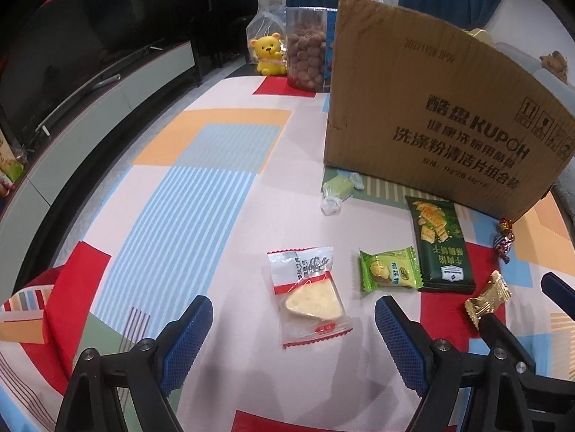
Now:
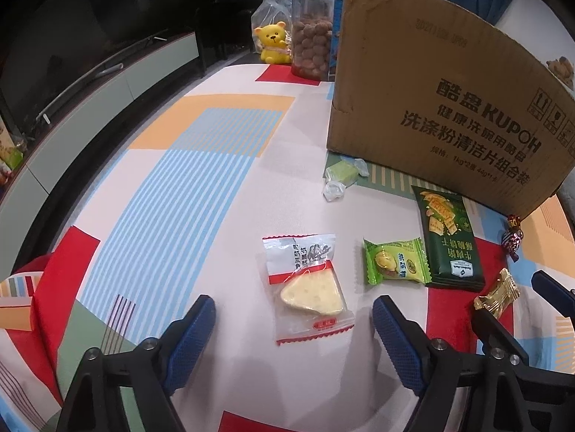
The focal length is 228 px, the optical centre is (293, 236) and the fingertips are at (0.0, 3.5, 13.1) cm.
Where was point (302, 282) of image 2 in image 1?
[304, 291]
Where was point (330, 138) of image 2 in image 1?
[326, 154]
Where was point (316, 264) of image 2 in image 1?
[316, 274]
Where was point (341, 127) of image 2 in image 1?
[336, 143]
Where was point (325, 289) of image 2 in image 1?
[325, 297]
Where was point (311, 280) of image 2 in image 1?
[312, 289]
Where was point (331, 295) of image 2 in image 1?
[330, 302]
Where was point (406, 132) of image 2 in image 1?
[398, 146]
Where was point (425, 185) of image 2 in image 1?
[418, 194]
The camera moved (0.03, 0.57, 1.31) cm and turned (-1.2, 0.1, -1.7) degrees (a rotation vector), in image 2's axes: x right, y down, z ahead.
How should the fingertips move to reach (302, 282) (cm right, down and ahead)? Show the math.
In image 1: (304, 291)
Lens distortion: small
Corrected for the turn = (304, 291) rotated by (1.2, -0.1, 1.7) degrees = (302, 286)
Disparity in y = 286 − 282 = 4 px, too small to triangulate
Depth by eye ≈ 12.1 cm
Right of the camera = (x − centre x) × depth / focal length = (302 − 293) × 12.1 / 228 = 0.5 cm
Down from the camera = (y − centre y) × depth / focal length = (282 − 236) × 12.1 / 228 = 2.4 cm
From the fingertips = (right, down, depth) − fingertips = (0.5, 2.4, 12.1) − (0.0, 3.5, 13.1) = (0.5, -1.1, -1.0) cm
Between the fingers? maybe
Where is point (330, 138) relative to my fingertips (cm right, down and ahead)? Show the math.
In image 1: (326, 154)
Lens distortion: too large to triangulate
Depth by eye ≈ 17.5 cm
Right of the camera ≈ 3.0 cm
Down from the camera ≈ -8.0 cm
From the fingertips = (right, down, depth) − fingertips = (3.0, -8.0, 17.5) − (0.0, 3.5, 13.1) = (3.0, -11.5, 4.4) cm
Between the fingers? no
